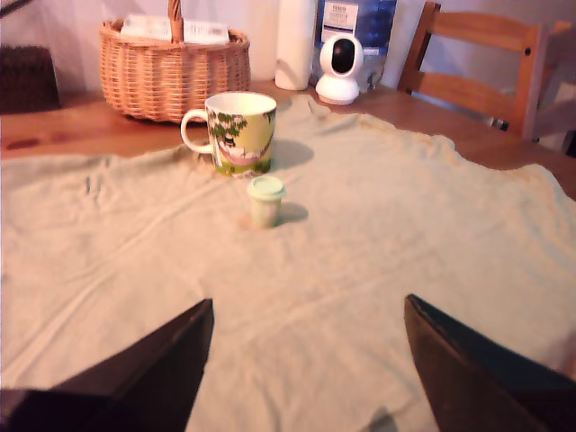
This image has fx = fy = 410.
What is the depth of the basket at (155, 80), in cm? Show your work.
Real span ≈ 20.4 cm
Edges: (101, 61), (248, 61)
Span in the image = 248 − 101 = 147 px
Depth = focal length × real span / span in the image = 410 × 20.4 / 147 = 56.9 cm
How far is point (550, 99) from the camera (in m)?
0.76
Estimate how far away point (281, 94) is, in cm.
79.7
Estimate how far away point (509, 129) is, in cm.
75.7
